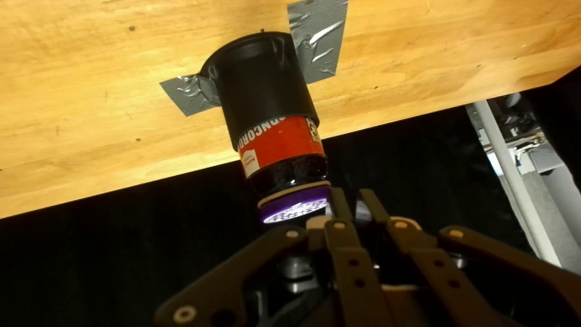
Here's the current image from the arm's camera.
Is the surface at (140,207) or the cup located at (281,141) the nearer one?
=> the cup located at (281,141)
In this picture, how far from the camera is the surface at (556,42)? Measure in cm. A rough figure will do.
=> ~47 cm
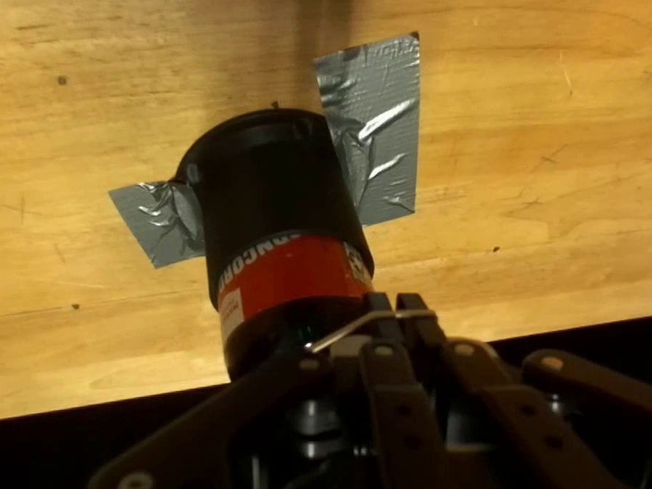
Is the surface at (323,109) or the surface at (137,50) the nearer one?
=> the surface at (137,50)
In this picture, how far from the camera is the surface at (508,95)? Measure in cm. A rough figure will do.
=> ~28 cm
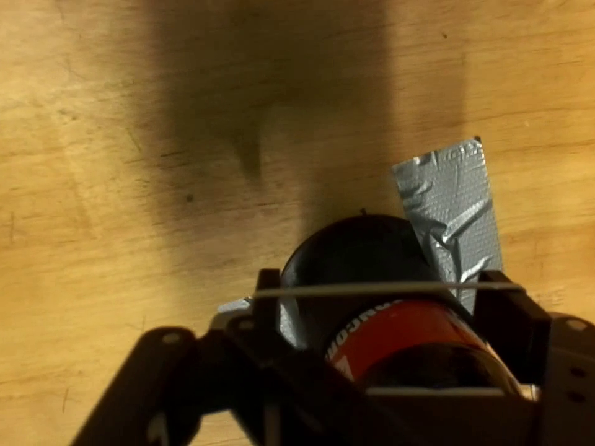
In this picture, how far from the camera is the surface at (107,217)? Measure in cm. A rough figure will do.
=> ~23 cm
